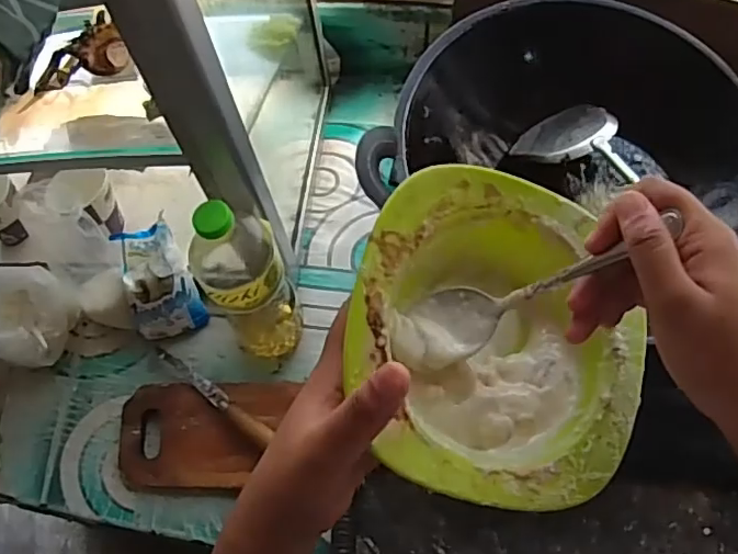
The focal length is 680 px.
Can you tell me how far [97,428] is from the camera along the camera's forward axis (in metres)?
0.711

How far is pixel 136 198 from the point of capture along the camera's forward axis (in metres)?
0.811

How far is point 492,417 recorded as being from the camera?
1.154 feet

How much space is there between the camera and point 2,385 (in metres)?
0.758

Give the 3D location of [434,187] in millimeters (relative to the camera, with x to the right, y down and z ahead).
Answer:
(33, -47, 344)

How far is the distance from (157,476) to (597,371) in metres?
0.496

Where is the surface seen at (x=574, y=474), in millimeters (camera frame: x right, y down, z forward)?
(109, 102, 333)

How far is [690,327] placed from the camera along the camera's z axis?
10.33 inches

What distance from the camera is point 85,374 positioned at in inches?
29.46

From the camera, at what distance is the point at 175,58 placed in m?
0.409

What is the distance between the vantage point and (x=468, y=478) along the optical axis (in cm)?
31.3

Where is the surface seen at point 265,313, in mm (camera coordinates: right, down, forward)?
(-111, 38, 723)

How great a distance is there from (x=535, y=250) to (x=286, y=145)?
0.472 m

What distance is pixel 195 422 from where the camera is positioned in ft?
2.281
